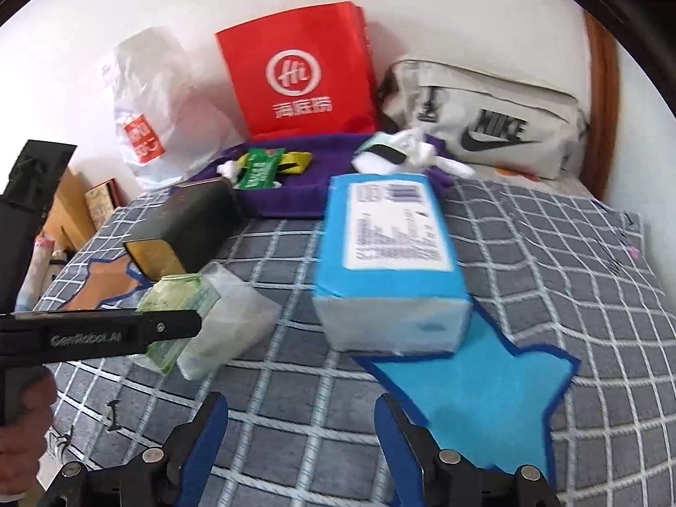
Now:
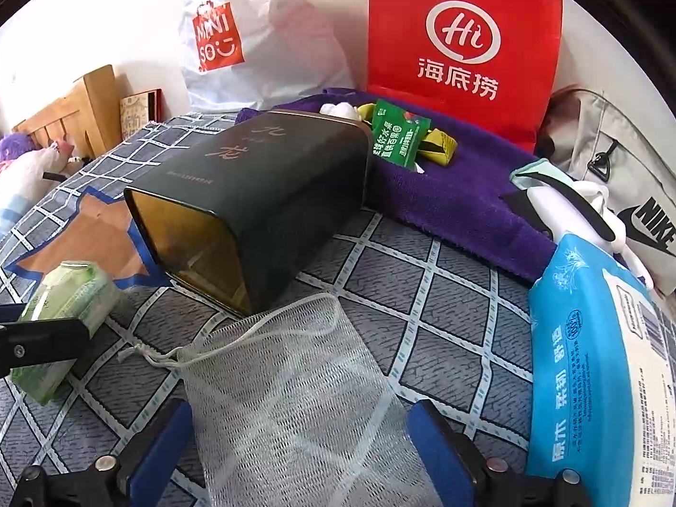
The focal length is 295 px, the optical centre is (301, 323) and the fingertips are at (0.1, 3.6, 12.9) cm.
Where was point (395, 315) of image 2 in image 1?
[256, 260]
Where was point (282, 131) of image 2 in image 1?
[184, 197]
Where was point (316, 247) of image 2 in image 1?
[218, 246]
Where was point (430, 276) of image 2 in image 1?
[276, 237]
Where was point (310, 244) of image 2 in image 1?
[212, 244]
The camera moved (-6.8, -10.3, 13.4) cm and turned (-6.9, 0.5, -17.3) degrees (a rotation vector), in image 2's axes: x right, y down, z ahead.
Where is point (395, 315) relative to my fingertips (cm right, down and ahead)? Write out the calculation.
Same point in image 1: (256, 260)
Lens distortion: small
With the camera's turn undone = (256, 260) rotated by (6.9, -0.5, 17.3) degrees = (279, 211)
Shift in x = 279 - 395 = -116 px
Pixels from centre = 279 - 301 = -22 px
Depth = (focal length · move right - pixels from centre · move ahead) / shift = (295 · (-6.8) - (-22) · 13.4) / (-116) = (-2006 - (-294.8)) / (-116) = -1711.2 / (-116) = 14.8 cm
Right of the camera ≈ 4.9 cm
Down from the camera ≈ -0.4 cm
From the fingertips = (right, down, depth) - fingertips = (4.9, -0.4, 14.8) - (0.1, 3.6, 12.9) = (4.8, -4.0, 1.9) cm
Between the fingers? no
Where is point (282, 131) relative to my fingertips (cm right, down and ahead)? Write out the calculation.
Same point in image 1: (184, 197)
Lens distortion: too large to triangulate
Estimated depth ≈ 13.0 cm
Right of the camera ≈ -1.0 cm
Down from the camera ≈ -10.0 cm
From the fingertips = (right, down, depth) - fingertips = (-1.0, -10.0, 13.0) - (0.1, 3.6, 12.9) = (-1.1, -13.6, 0.1) cm
Between the fingers? no
